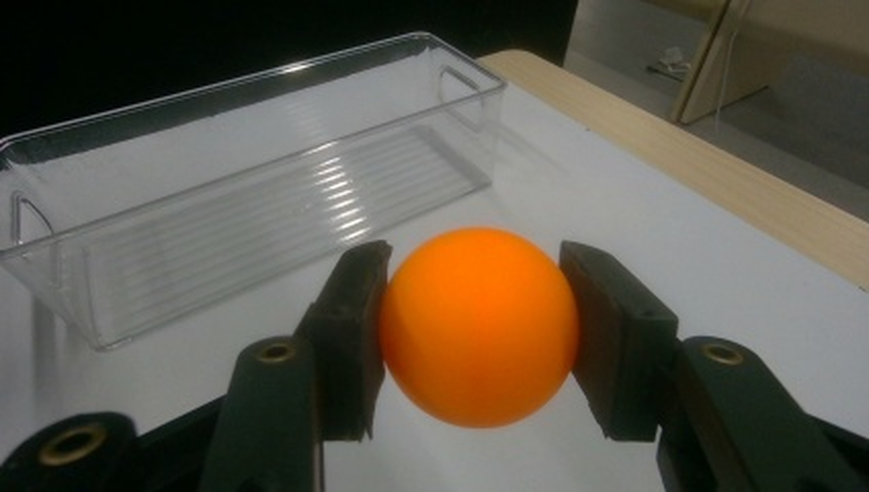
how wide would u say the orange ball is
[A] 0.8 cm [B] 3.6 cm [C] 1.3 cm [D] 2.2 cm
[B]
